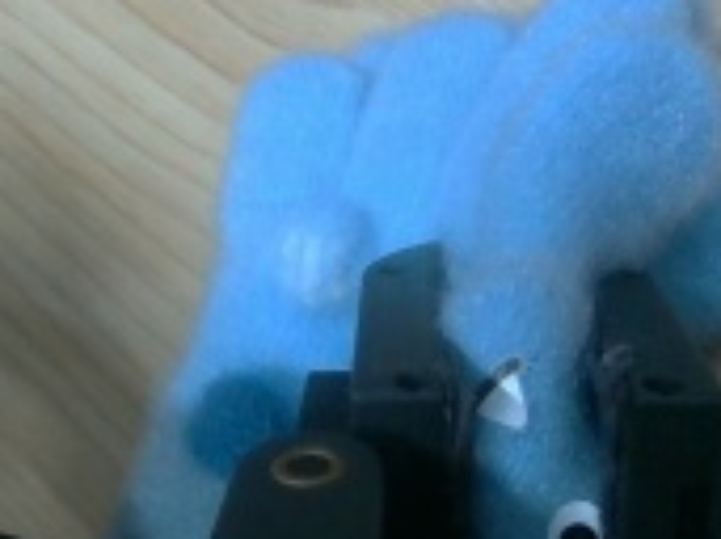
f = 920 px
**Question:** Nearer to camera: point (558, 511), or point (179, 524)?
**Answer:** point (558, 511)

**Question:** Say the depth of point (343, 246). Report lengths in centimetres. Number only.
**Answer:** 9.7

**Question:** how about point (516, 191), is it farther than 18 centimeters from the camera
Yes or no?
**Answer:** No

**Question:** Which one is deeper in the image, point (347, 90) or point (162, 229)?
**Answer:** point (162, 229)

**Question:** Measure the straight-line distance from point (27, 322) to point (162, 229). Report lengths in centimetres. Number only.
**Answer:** 2.7

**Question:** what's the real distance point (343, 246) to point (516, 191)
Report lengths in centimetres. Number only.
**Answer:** 2.4

